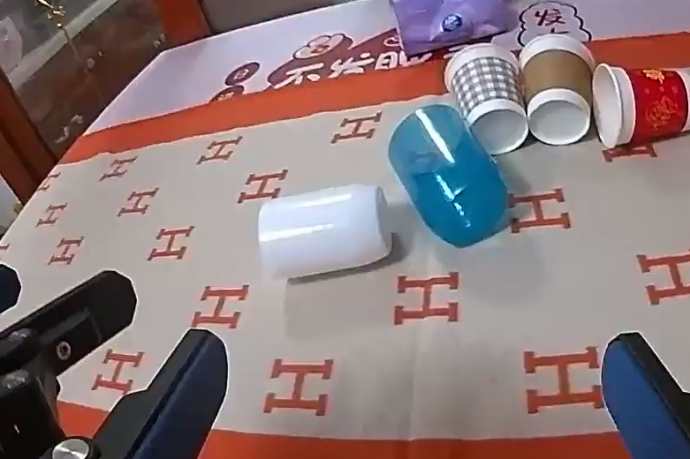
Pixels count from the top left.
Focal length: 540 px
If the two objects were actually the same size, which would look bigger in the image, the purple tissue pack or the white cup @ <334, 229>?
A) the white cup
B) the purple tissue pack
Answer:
A)
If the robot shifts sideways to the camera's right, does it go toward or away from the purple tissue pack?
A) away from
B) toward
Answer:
B)
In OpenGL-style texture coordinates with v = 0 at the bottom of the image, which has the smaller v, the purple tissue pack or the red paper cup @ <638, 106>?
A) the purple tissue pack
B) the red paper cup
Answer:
B)
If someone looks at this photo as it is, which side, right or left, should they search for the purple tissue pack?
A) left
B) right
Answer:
B)
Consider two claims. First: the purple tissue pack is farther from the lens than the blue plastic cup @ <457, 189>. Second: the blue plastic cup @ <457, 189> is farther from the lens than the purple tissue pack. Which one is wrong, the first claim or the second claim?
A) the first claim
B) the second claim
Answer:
B)
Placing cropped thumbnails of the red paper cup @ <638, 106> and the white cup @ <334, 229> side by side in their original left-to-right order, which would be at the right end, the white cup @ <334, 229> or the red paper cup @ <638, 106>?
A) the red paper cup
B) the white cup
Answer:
A)
